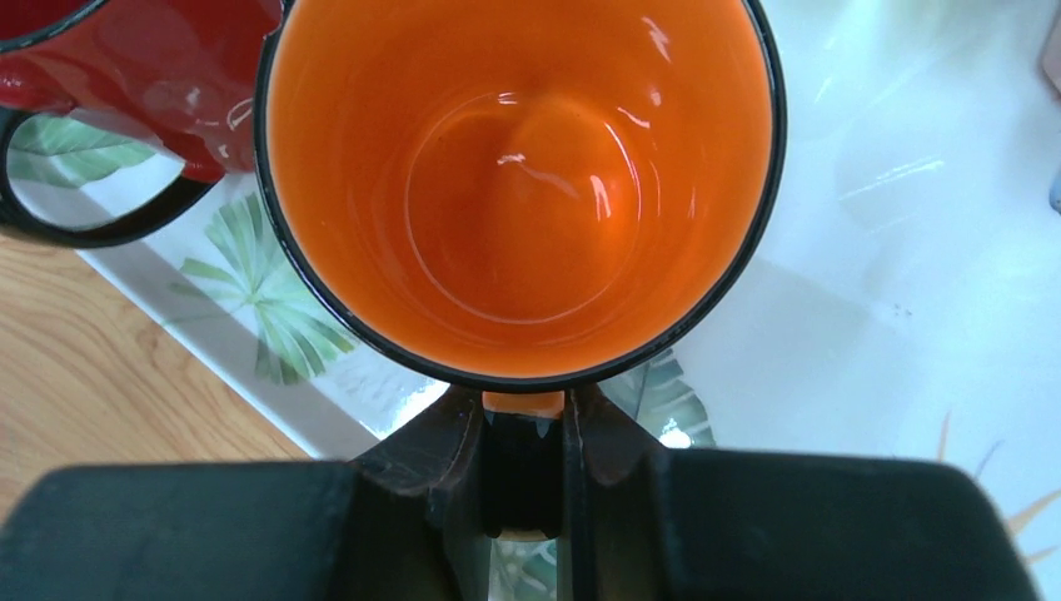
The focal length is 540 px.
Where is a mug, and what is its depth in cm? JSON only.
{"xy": [521, 150], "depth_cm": 15.0}
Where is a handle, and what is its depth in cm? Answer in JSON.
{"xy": [138, 224], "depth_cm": 14.8}
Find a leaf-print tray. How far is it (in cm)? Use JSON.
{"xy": [875, 349], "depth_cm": 16.3}
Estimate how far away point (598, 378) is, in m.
0.09
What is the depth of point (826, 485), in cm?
3.3
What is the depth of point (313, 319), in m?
0.18
